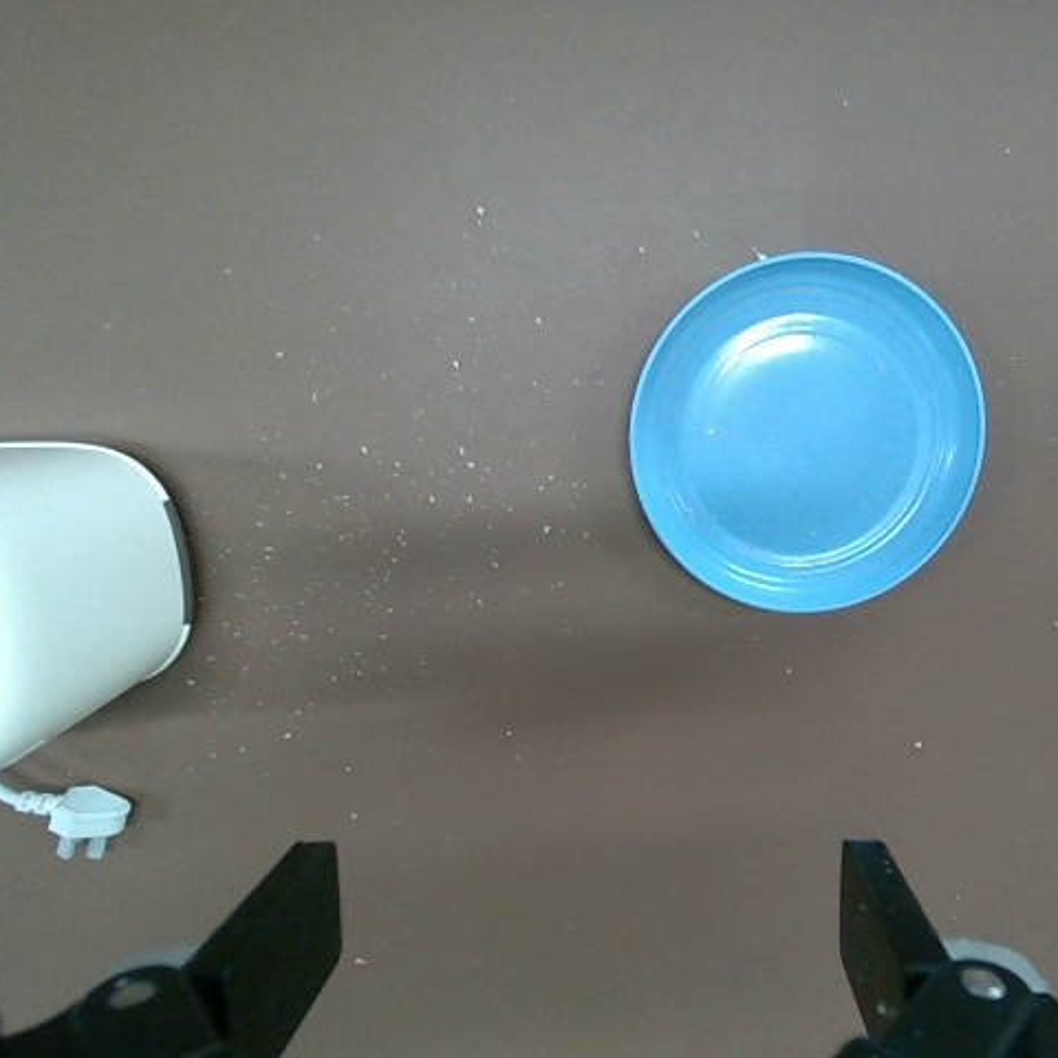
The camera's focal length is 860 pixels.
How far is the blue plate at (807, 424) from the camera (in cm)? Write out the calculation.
Physical size ≈ 19.8 cm
Edges: (807, 254), (807, 611)
Size in pixels = 611 − 254 = 357 px
Distance from the camera = focal length × physical size ÷ size in pixels = 860 × 19.8 ÷ 357 = 47.7 cm
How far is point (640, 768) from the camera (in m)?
0.53
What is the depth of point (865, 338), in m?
0.48
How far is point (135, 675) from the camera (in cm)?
43.8
